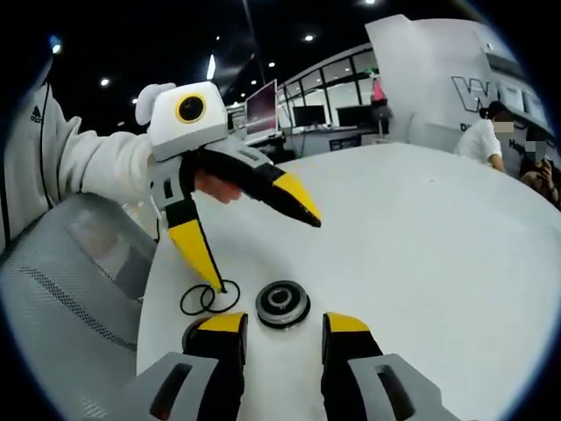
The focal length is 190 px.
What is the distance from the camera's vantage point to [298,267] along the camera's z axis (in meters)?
0.192

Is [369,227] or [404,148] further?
[404,148]

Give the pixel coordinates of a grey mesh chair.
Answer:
[70,289]

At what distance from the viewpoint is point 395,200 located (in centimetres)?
27.8

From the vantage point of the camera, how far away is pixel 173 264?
9.19 inches

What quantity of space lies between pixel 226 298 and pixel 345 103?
3.686m

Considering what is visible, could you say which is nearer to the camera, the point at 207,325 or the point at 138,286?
the point at 207,325

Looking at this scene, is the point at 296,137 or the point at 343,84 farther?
the point at 343,84

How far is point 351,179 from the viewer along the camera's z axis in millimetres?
400

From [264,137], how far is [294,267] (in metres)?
0.589

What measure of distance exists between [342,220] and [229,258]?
0.535 feet

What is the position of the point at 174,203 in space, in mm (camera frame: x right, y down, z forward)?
(-78, -14, 118)

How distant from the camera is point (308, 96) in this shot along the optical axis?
345.0 centimetres

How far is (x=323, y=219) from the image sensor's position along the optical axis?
268 millimetres

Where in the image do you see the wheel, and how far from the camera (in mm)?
[282, 303], 133 mm

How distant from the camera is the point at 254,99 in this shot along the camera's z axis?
2.460 feet

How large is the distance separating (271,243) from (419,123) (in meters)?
1.926

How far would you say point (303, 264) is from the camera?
195 mm

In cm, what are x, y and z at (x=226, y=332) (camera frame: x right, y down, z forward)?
(-2.9, 5.7, 8.1)
